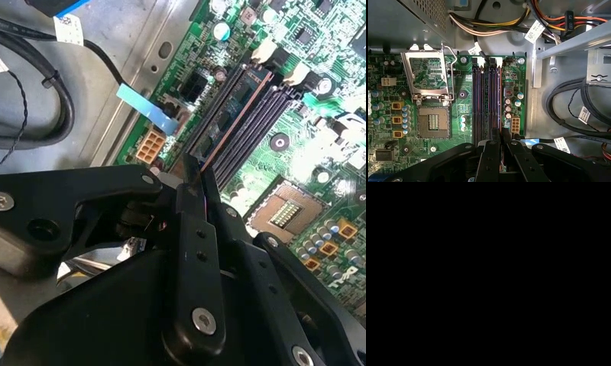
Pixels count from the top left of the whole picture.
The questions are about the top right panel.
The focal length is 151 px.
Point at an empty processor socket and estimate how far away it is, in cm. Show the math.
Pixel: (433, 121)
Edges: (417, 122), (449, 122)
Apparent size = 449 - 417 = 32 px
True size: about 4.1 cm
Distance = focal length * true size / apparent size = 151 * 4.1 / 32 = 19.3 cm
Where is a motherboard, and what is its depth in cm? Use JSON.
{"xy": [413, 148], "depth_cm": 19.7}
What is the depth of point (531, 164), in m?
0.084
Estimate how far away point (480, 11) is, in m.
0.189
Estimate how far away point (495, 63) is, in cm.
17.2
